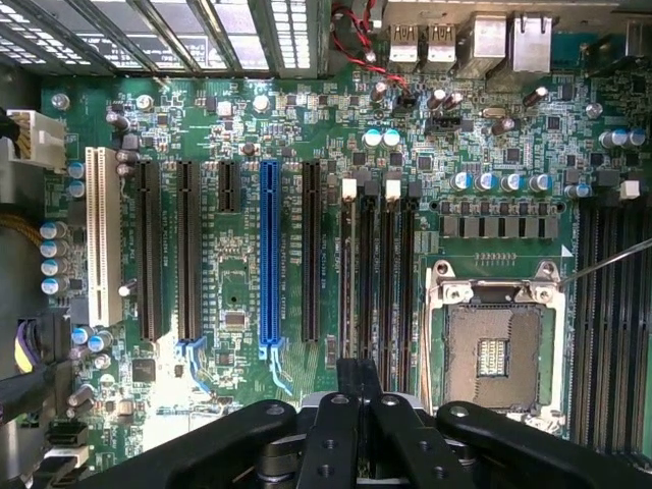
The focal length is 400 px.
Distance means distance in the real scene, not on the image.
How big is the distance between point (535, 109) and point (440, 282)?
101mm

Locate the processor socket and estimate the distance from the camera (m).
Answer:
(493, 351), 0.208 m

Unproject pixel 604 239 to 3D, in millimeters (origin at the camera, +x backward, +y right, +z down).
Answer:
(-202, 142, -5)

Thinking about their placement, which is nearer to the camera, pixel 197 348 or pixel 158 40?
pixel 158 40

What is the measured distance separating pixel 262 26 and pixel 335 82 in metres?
0.059

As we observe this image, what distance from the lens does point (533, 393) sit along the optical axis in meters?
0.210

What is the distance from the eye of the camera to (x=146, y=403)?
0.209 meters

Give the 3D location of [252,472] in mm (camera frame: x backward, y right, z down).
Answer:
(-95, -17, 53)

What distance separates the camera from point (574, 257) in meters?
0.208

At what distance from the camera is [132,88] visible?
19.9 cm

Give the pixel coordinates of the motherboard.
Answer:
(235,274)

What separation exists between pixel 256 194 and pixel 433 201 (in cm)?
9.0

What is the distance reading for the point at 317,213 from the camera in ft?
0.659

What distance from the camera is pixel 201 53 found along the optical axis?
0.580 feet

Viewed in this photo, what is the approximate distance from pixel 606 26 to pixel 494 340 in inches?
6.21

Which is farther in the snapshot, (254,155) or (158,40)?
(254,155)

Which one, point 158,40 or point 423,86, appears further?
point 423,86

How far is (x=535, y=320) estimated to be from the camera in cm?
20.8

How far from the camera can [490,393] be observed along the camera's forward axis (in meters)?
0.209
